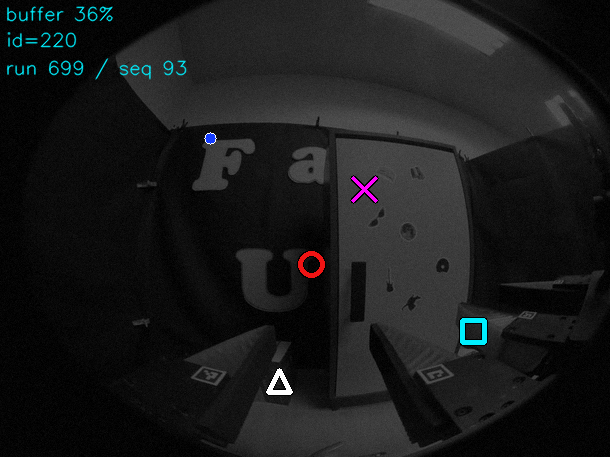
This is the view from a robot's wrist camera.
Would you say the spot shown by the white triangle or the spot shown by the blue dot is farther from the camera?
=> the spot shown by the blue dot
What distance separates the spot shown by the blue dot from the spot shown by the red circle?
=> 88.0 cm
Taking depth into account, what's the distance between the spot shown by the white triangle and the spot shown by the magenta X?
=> 61.5 cm
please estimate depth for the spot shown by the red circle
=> 84.5 cm
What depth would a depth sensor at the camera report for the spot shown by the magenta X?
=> 43.6 cm
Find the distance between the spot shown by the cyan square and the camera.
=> 8.9 cm
